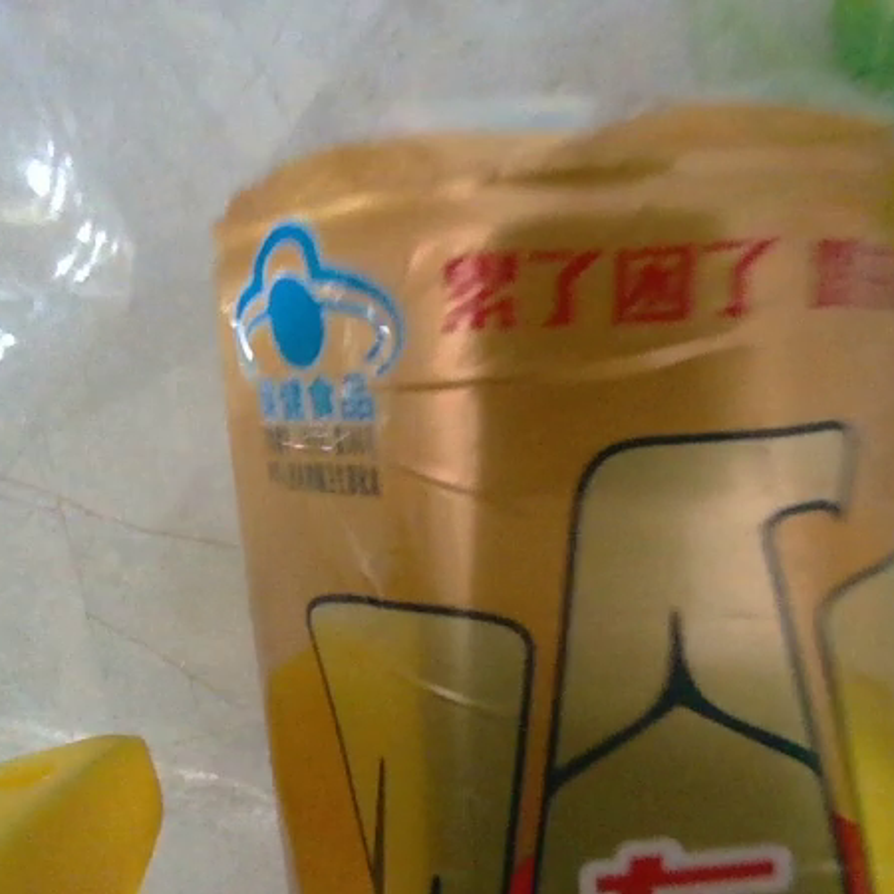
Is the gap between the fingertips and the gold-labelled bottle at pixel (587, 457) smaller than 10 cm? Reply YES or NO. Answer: YES.
